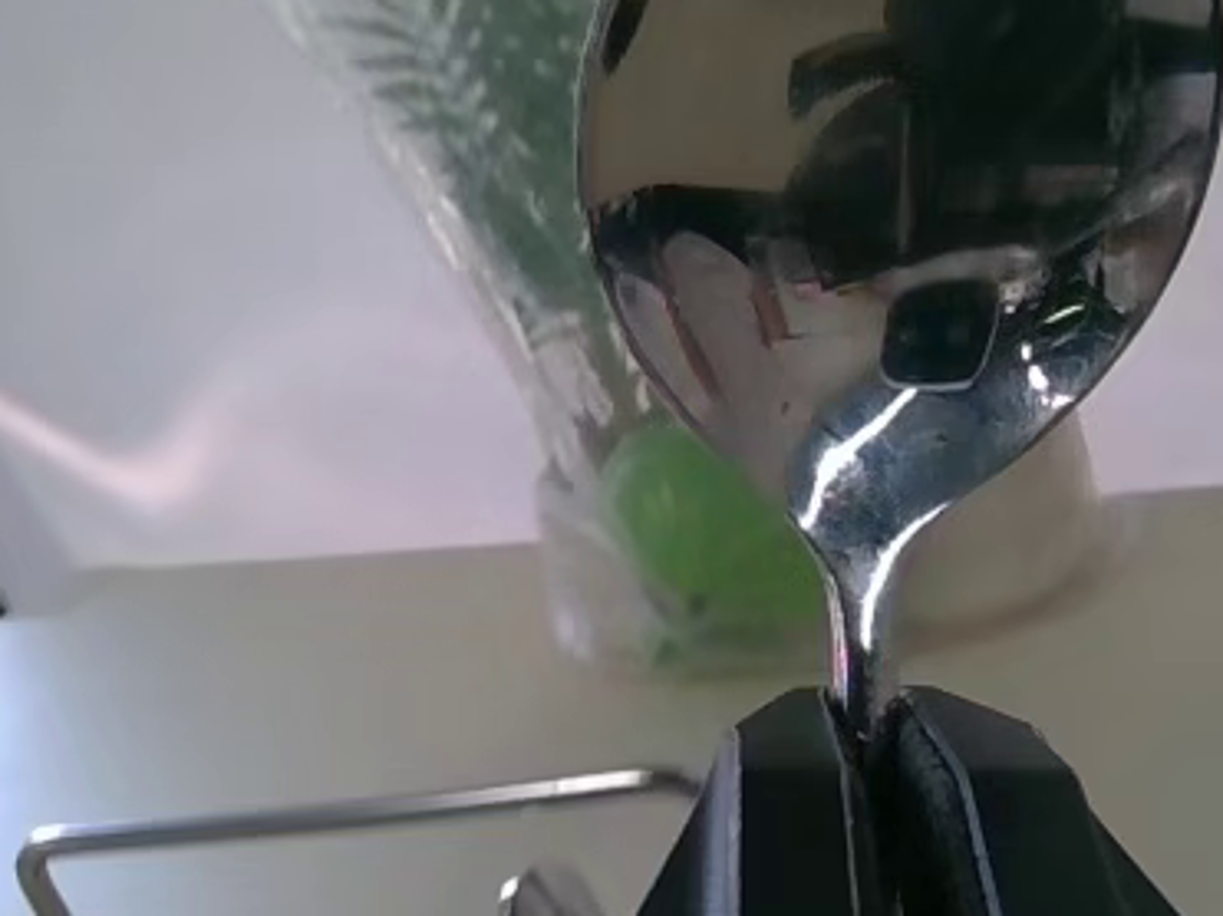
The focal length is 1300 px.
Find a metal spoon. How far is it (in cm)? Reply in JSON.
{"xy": [901, 87], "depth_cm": 9.9}
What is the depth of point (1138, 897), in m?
0.070
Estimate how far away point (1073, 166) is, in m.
0.101
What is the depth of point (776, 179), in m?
0.101
